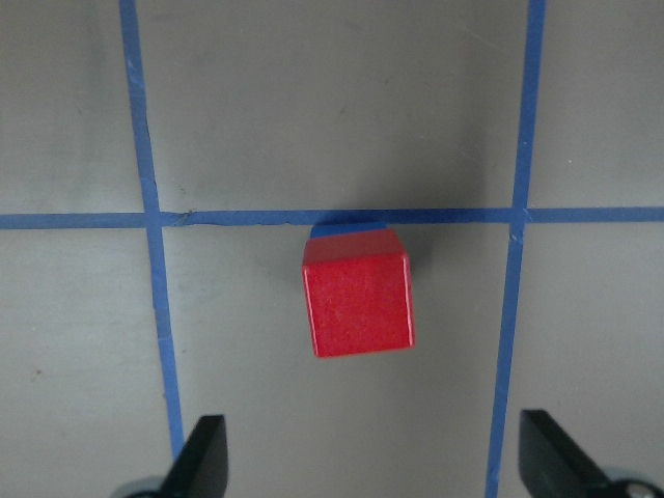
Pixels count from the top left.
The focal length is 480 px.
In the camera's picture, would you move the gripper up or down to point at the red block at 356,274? up
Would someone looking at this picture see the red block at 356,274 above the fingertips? yes
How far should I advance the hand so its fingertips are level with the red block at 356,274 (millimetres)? 72
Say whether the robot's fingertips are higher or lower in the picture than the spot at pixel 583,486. higher
